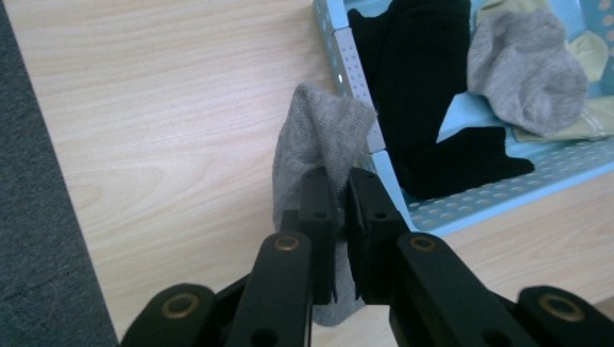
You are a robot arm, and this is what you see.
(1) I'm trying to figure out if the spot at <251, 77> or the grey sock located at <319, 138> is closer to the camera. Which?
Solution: The grey sock located at <319, 138>.
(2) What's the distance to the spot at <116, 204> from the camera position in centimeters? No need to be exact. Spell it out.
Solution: Twenty-five centimetres.
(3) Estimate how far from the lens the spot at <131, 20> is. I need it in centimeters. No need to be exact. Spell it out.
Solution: Twenty-five centimetres.
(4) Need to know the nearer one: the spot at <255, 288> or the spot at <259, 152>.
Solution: The spot at <255, 288>.
